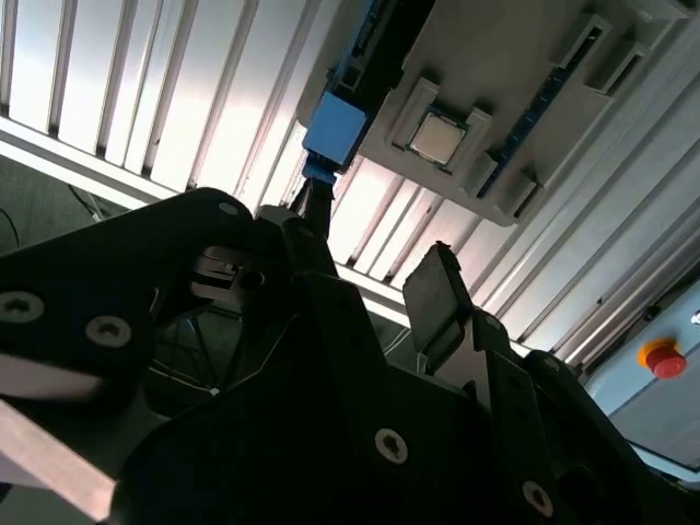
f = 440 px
At what distance from the camera does point (508, 78) appear in mm?
Answer:
321 mm
Is point (266, 273) further away from the camera than point (572, 266)?
Answer:
no
Estimate the camera's range to point (573, 451). (in mm)
Answer:
96 mm
Which is farther out, point (102, 388) or point (78, 19)?
Answer:
point (78, 19)
Distance of point (299, 177) from the lens in mm?
Answer:
376 mm
